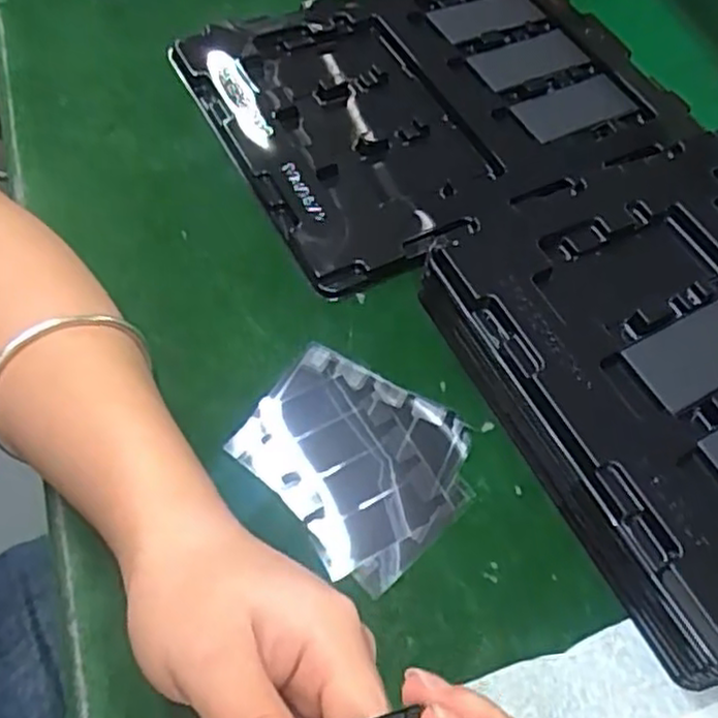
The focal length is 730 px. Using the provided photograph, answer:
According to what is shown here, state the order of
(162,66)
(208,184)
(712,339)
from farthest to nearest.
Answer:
(162,66), (208,184), (712,339)

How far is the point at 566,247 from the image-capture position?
34.9 centimetres

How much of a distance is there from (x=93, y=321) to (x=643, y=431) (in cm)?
22.8

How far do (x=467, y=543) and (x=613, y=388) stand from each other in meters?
0.09

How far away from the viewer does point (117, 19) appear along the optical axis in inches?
20.38

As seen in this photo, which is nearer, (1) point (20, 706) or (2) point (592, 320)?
(2) point (592, 320)

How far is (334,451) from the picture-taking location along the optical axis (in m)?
0.34

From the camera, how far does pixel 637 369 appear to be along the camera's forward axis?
0.31 metres

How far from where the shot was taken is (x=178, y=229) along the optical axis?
397 mm

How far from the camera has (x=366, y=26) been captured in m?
0.49

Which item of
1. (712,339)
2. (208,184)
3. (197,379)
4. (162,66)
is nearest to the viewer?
(712,339)

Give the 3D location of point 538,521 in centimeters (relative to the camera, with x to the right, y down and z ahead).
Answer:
(8.1, 7.2, 32.1)

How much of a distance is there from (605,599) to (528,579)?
1.31 inches

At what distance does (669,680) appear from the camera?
11.34 inches

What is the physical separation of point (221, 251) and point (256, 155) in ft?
0.22

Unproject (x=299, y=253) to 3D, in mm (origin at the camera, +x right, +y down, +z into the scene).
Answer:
(-31, -57, 389)

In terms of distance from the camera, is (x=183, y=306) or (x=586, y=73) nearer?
(x=183, y=306)

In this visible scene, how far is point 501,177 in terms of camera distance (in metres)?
0.41

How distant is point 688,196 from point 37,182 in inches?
14.09

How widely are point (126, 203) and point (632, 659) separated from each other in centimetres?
34.0

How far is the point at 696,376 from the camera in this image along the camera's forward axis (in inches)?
12.16

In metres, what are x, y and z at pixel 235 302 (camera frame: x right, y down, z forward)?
(-0.062, -0.029, 0.375)
